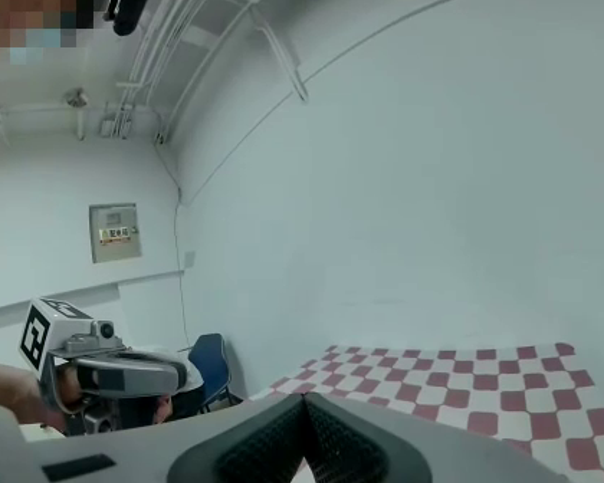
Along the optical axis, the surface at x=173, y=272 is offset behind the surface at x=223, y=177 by 0.3m.
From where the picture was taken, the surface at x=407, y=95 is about 0.7m away.
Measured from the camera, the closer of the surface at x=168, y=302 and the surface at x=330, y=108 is the surface at x=330, y=108.
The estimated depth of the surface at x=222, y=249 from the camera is 1.4m.
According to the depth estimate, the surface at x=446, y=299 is 0.6m from the camera.
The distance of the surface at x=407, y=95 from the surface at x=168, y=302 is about 2.0m.
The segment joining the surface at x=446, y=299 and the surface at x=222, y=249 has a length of 1.3m.
